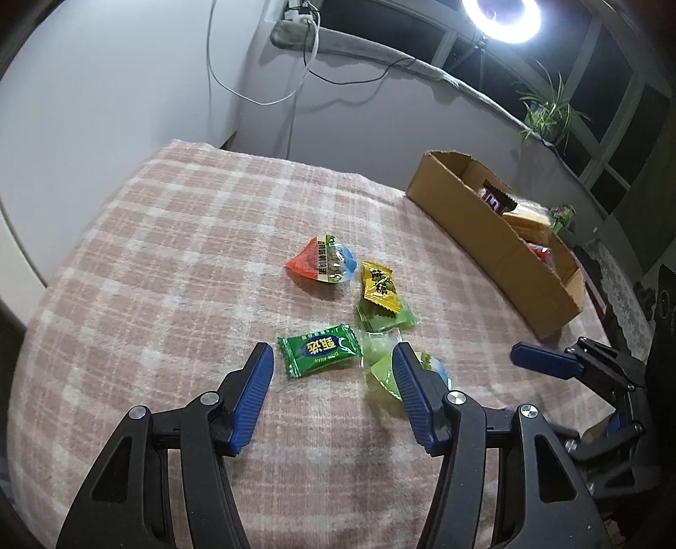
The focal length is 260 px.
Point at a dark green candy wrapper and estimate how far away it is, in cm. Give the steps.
Pixel: (320, 350)
Opposite edges: (315, 332), (325, 366)
Size in pixels = √((325 − 315)² + (366 − 332)²) = 35 px
Real size ≈ 2.1 cm
Distance = focal length × real size ÷ size in pixels = 260 × 2.1 ÷ 35 = 15.6 cm
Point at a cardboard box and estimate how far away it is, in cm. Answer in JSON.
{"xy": [499, 249], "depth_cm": 23.3}
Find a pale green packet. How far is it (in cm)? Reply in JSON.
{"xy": [387, 320], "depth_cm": 17.5}
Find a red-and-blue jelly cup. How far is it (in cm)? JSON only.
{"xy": [323, 260], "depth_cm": 17.7}
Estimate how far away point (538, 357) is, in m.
0.132
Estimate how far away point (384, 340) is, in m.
0.167
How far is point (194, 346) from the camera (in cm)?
12.8
